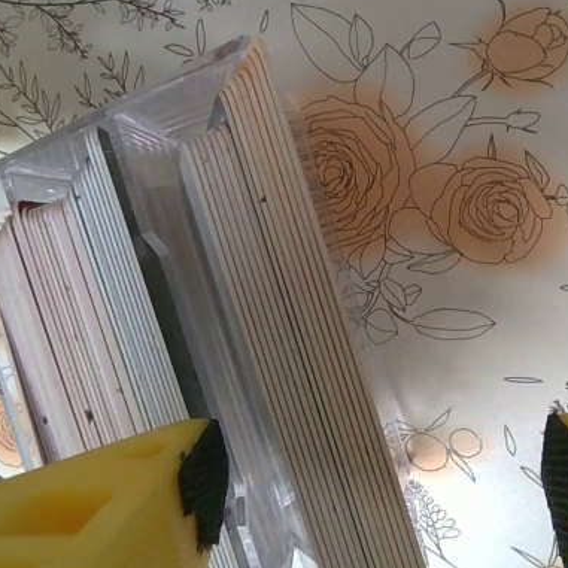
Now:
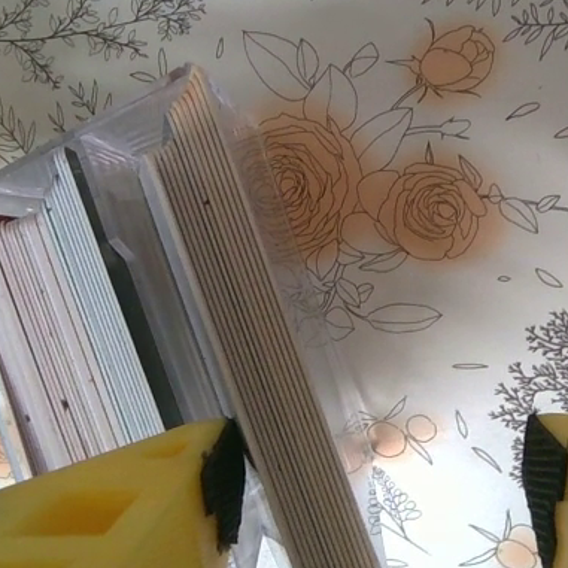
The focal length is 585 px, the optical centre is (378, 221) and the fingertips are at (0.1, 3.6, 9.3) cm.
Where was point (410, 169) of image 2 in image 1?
[470, 163]
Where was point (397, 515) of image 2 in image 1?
[434, 532]
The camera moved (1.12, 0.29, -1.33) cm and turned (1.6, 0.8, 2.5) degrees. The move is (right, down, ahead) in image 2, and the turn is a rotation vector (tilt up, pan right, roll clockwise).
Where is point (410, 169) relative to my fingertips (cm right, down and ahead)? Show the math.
Same point in image 1: (470, 163)
Lens distortion: small
Without the rotation = (470, 163) rotated by (-1.6, -0.8, -2.5) degrees = (459, 176)
Shift in x = 459 − 410 = 49 px
Pixels from centre = 459 − 378 = 81 px
Depth = (focal length × move right − pixels from centre × move ahead) ÷ shift = (585 × 1.12 − 81 × (-1.33)) ÷ 49 = (655.2 − (-107.73)) ÷ 49 = 762.93 ÷ 49 = 15.6 cm
Right of the camera = (x − centre x) × depth ÷ focal length = (410 − 378) × 15.6 ÷ 585 = 0.9 cm
Down from the camera = (y − centre y) × depth ÷ focal length = (169 − 221) × 15.6 ÷ 585 = -1.4 cm
Offset = (right, down, depth) − fingertips = (0.9, -1.4, 15.6) − (0.1, 3.6, 9.3) = (0.8, -5.0, 6.3) cm
Between the fingers? no
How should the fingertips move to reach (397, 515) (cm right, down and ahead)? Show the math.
Same point in image 1: (434, 532)
Lens distortion: small
Without the rotation = (434, 532) rotated by (-1.6, -0.8, -2.5) degrees = (441, 550)
Shift in x = 441 − 397 = 44 px
Pixels from centre = 441 − 378 = 63 px
Depth = (focal length × move right − pixels from centre × move ahead) ÷ shift = (585 × 1.12 − 63 × (-1.33)) ÷ 44 = (655.2 − (-83.79)) ÷ 44 = 738.99 ÷ 44 = 16.8 cm
Right of the camera = (x − centre x) × depth ÷ focal length = (397 − 378) × 16.8 ÷ 585 = 0.5 cm
Down from the camera = (y − centre y) × depth ÷ focal length = (515 − 221) × 16.8 ÷ 585 = 8.4 cm
Offset = (right, down, depth) − fingertips = (0.5, 8.4, 16.8) − (0.1, 3.6, 9.3) = (0.4, 4.8, 7.5) cm
Between the fingers? no
